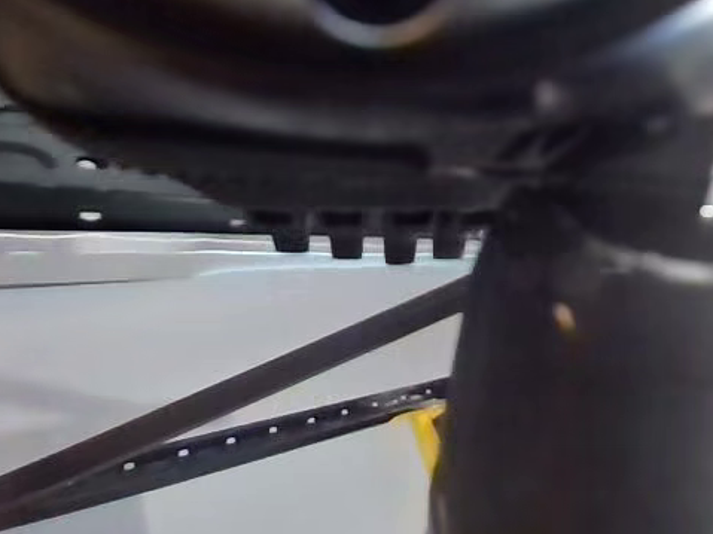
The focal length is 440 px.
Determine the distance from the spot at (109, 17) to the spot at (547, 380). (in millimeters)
59
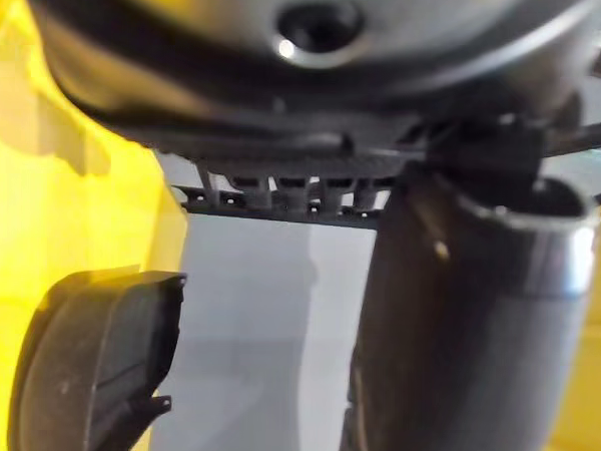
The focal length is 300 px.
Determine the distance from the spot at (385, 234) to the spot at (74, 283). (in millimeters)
240
